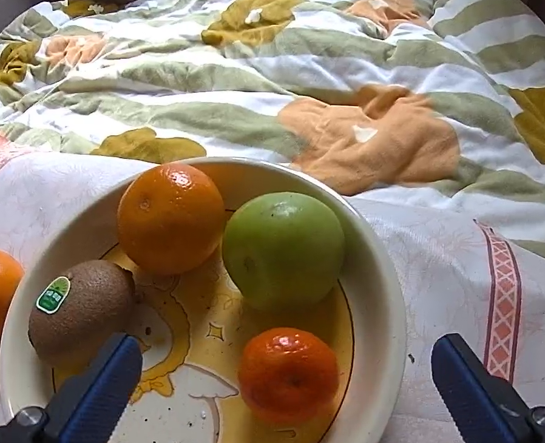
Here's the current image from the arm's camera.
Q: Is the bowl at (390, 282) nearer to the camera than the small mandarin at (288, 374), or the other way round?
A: The small mandarin
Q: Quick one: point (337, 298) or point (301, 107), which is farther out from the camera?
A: Point (301, 107)
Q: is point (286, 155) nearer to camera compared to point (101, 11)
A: Yes
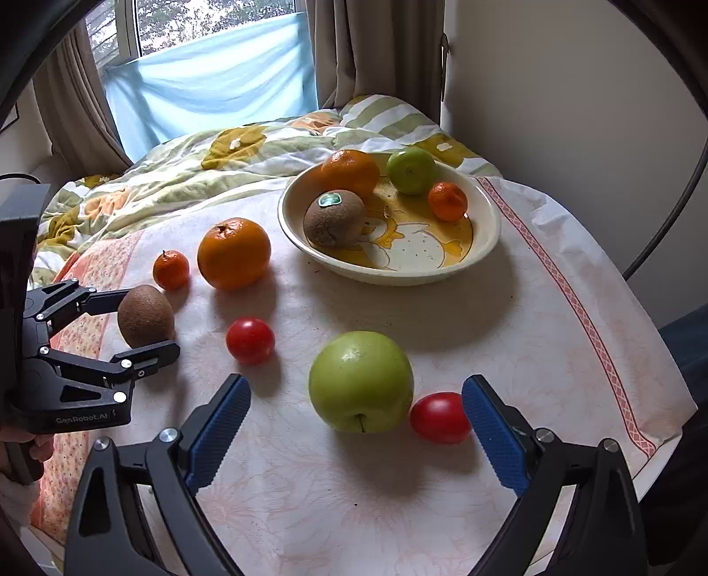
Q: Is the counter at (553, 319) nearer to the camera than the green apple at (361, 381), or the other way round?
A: The green apple
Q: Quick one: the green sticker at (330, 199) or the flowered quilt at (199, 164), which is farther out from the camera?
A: The flowered quilt
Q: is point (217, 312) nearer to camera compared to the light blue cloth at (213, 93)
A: Yes
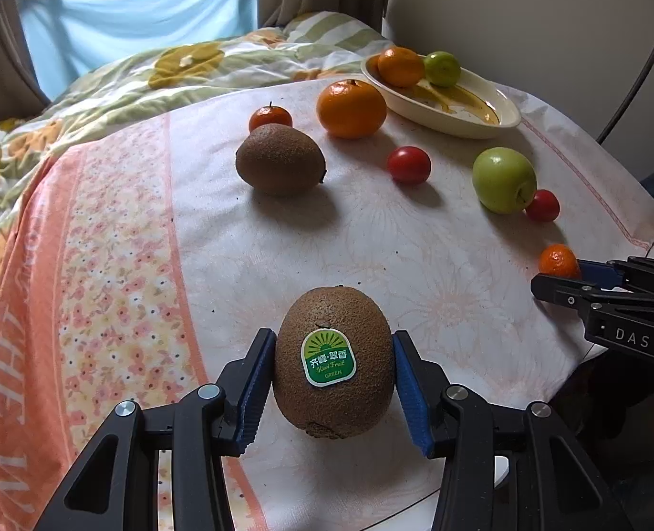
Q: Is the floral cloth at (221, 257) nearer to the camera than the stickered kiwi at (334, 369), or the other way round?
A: The stickered kiwi
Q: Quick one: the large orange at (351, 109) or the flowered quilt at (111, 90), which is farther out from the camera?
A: The flowered quilt
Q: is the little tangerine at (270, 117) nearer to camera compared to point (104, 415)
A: No
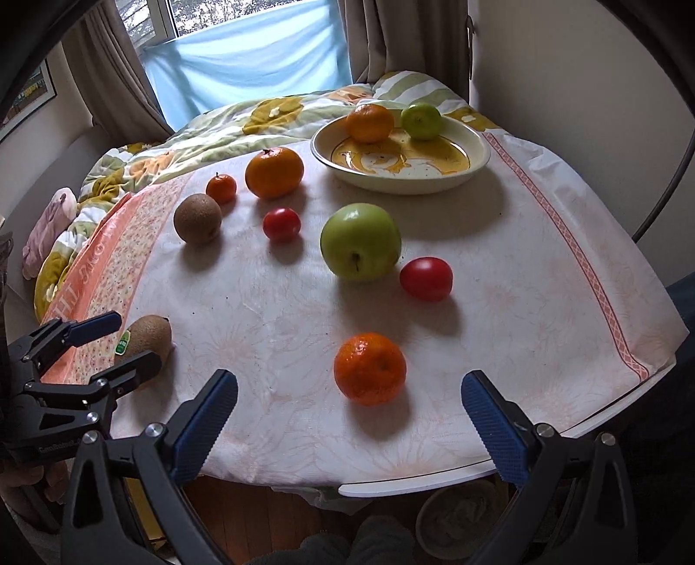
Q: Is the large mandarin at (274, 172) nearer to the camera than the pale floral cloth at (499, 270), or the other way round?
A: The pale floral cloth
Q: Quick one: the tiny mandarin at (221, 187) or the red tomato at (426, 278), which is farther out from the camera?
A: The tiny mandarin
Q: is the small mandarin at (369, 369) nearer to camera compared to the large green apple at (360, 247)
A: Yes
